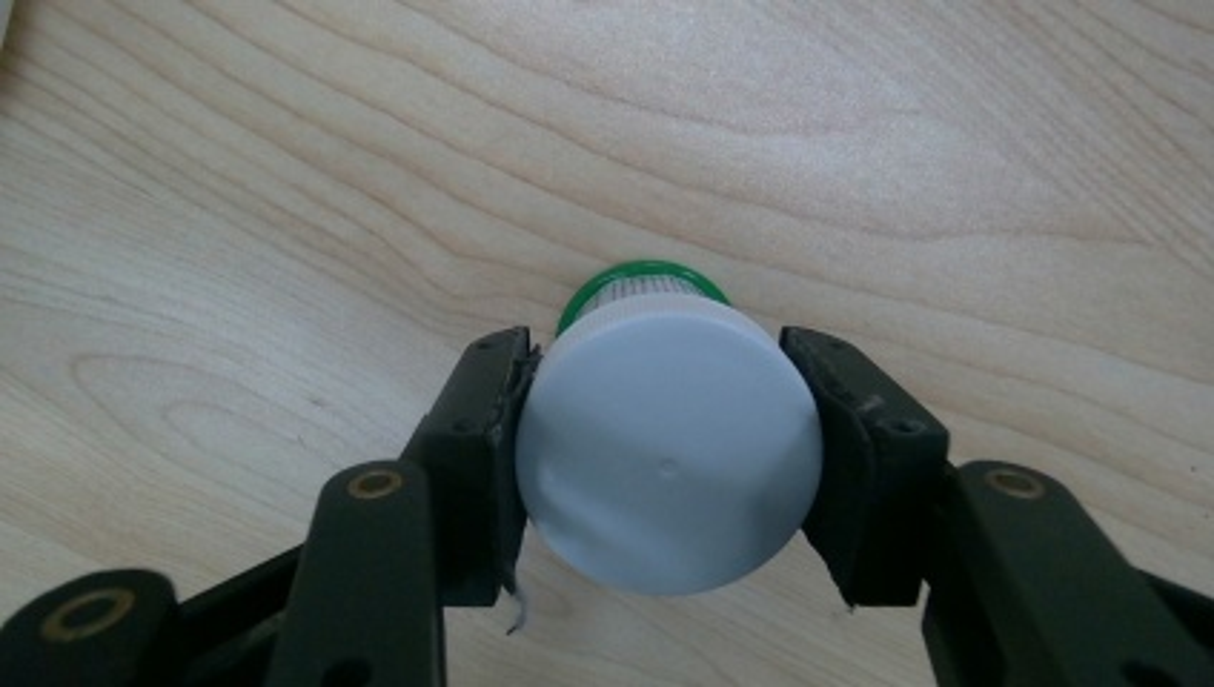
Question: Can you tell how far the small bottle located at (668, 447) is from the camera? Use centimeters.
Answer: 8.1cm

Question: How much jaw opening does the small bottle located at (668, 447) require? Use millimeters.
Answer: 41mm

